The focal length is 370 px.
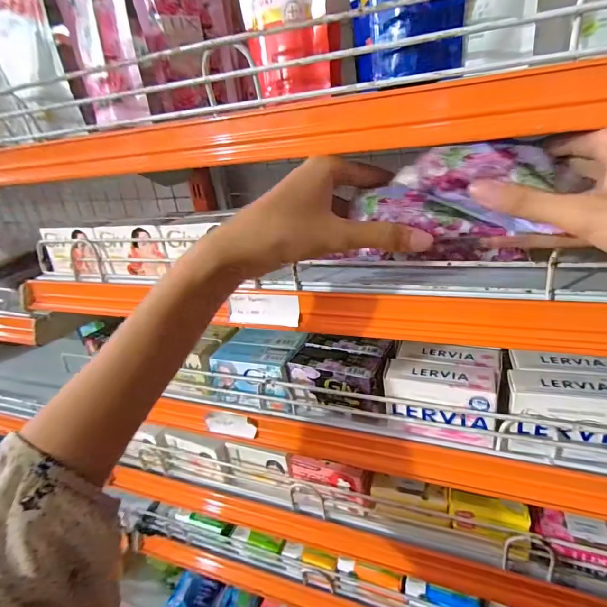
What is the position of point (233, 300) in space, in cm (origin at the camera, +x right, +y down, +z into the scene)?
(-6.3, -0.4, 34.8)

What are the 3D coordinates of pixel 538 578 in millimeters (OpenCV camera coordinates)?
(238, 275, 378)

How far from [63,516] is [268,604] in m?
0.533

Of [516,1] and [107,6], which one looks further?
[107,6]

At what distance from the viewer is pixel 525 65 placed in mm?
211

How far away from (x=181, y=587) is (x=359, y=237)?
2.515 feet

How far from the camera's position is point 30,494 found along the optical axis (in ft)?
0.693

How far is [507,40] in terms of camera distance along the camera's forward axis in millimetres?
209

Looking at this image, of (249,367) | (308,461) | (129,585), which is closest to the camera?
(249,367)

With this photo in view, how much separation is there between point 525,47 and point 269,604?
0.769 m

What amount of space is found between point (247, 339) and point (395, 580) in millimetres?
355

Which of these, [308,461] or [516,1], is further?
[308,461]

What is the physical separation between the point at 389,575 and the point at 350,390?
28.9 cm

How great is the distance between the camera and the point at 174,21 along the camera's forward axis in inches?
14.60

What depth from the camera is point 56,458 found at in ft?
0.718

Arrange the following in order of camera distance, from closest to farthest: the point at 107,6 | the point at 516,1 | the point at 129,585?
the point at 516,1
the point at 107,6
the point at 129,585

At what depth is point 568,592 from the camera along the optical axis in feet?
1.246

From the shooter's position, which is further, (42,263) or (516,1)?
(42,263)

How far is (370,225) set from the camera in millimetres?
229

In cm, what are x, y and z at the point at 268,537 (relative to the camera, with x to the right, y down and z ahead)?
(-4.7, 33.3, 56.1)

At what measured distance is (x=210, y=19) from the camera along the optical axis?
0.377 metres

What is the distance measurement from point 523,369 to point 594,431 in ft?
0.217

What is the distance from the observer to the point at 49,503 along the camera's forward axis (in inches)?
8.49
